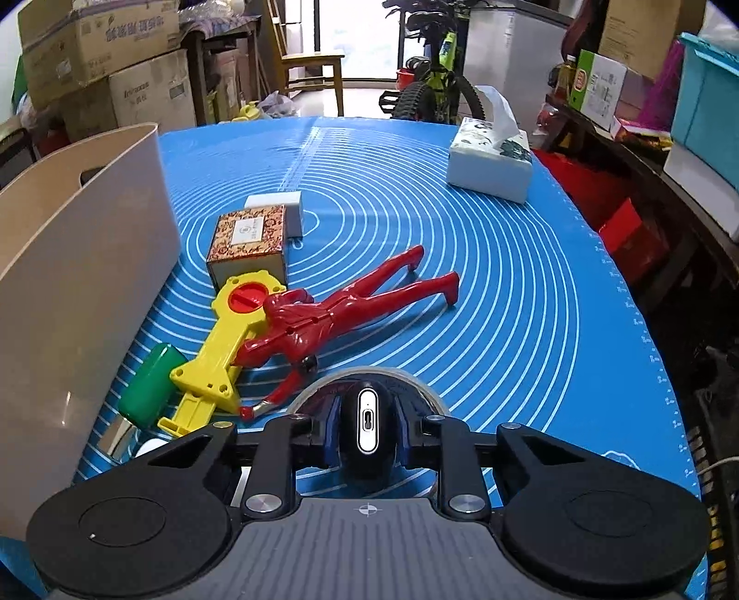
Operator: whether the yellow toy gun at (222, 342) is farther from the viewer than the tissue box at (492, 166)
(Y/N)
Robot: N
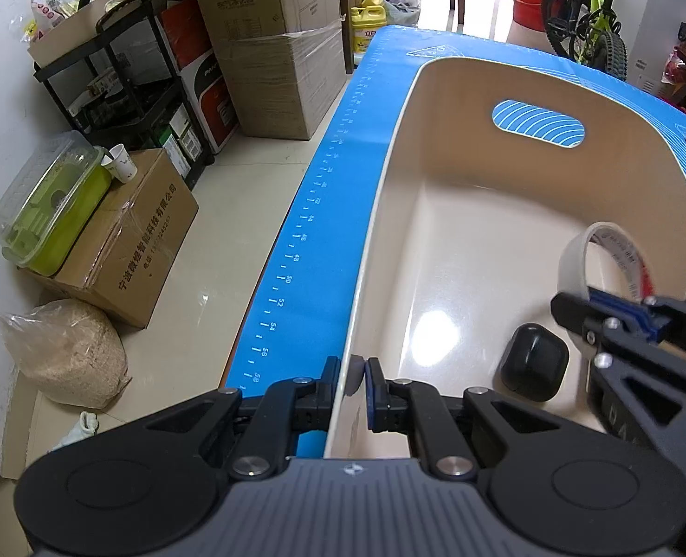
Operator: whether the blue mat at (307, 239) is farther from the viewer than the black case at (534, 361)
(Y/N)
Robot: Y
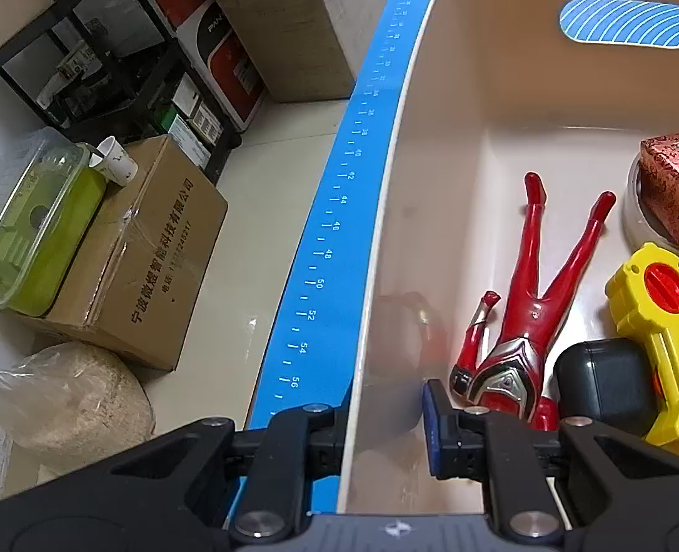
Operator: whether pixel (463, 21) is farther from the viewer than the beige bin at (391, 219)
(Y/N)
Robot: Y
